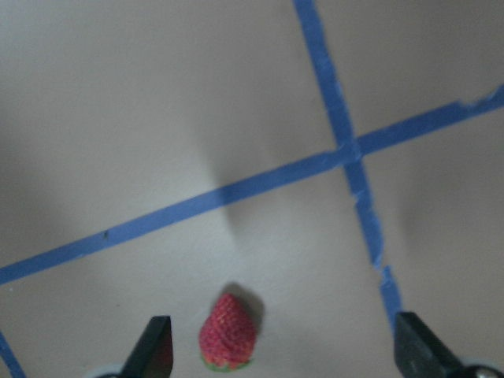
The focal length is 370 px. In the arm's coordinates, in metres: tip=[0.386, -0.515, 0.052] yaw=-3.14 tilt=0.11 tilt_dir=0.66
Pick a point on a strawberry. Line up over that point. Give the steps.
Strawberry: pixel (228, 331)
Spot straight below the gripper: (283, 273)
Gap right in the image ~ -0.033 m
Gap up in the image ~ -0.036 m
Image right, in the arm's axes = (cos(yaw), sin(yaw)) = (cos(-3.14), sin(-3.14)) = (-1.000, -0.002)
Image up, in the arm's axes = (-sin(yaw), cos(yaw)) = (0.002, -1.000)
Move = gap right * image right + gap up * image up = -0.033 * (-1.000, -0.002) + (-0.036) * (0.002, -1.000) = (0.033, 0.036) m
Target = tip + move = (0.386, -0.515) + (0.033, 0.036) = (0.419, -0.479) m
Length of the move = sqrt(0.033**2 + 0.036**2) = 0.049 m
Already lined up (within 0.02 m)? 0.049 >= 0.02, so no
